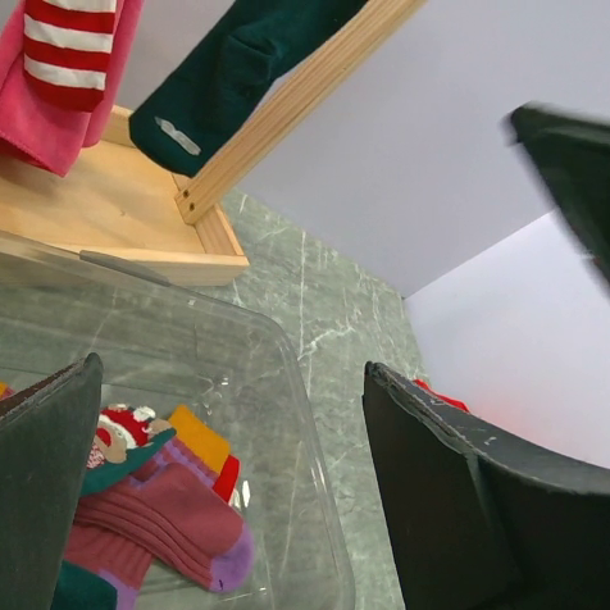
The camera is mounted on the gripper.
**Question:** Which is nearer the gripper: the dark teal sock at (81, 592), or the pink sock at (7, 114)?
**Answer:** the dark teal sock

